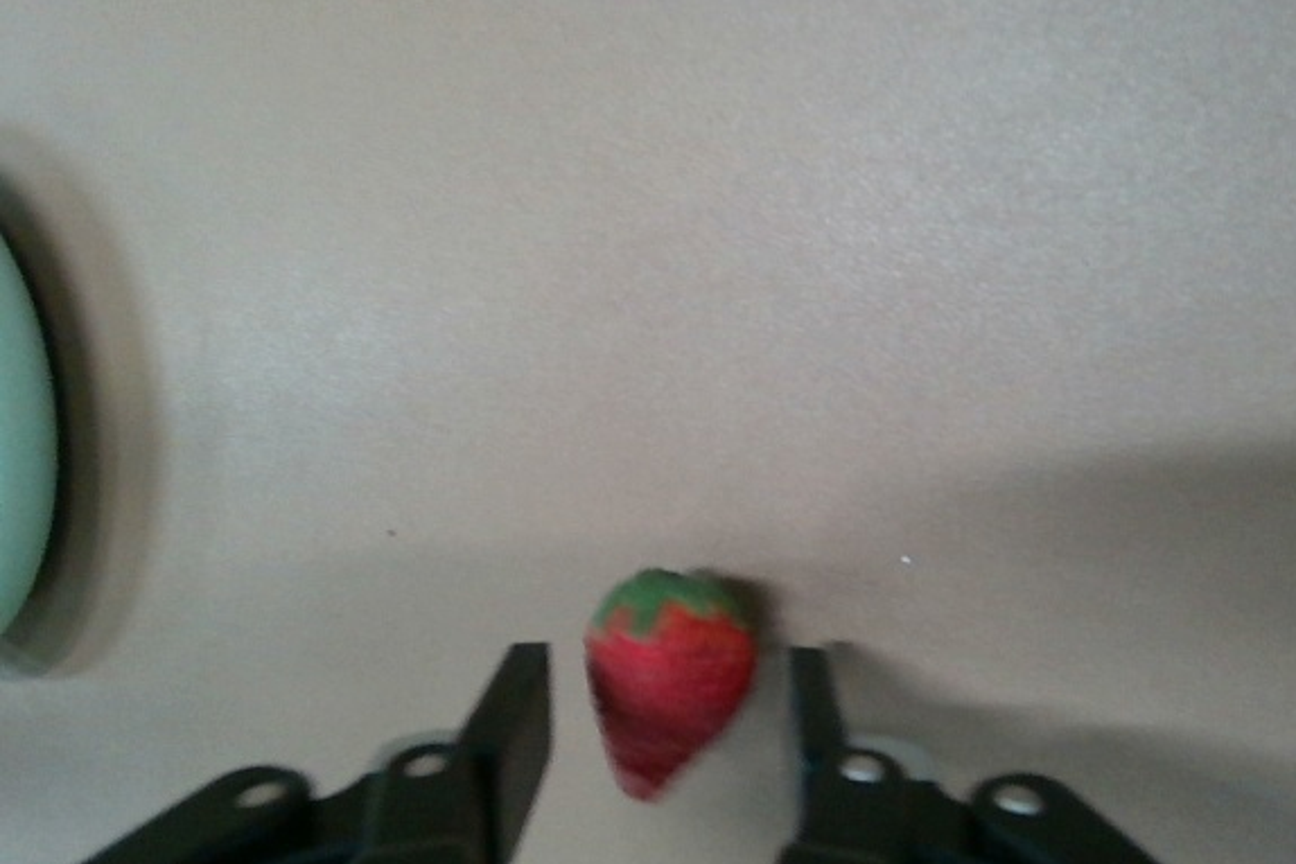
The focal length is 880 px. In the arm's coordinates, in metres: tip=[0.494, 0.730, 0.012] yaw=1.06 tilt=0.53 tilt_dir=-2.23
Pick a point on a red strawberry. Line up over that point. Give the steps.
Red strawberry: pixel (669, 639)
Going straight down, the gripper lands at: (670, 695)
Gap right in the image ≈ 0.010 m
Gap up in the image ≈ 0.016 m
Image right, in the arm's axes = (cos(yaw), sin(yaw)) = (cos(1.06), sin(1.06)) = (0.489, 0.872)
Image up, in the arm's axes = (-sin(yaw), cos(yaw)) = (-0.872, 0.489)
Move = gap right × image right + gap up × image up = 0.010 × (0.489, 0.872) + 0.016 × (-0.872, 0.489) = (-0.009, 0.017) m
New position = tip + move = (0.494, 0.730) + (-0.009, 0.017) = (0.485, 0.747) m
Distance to move = √((-0.009)² + 0.017²) = 0.019 m
Lined up already (within 0.02 m)? 0.019 < 0.02, so yes
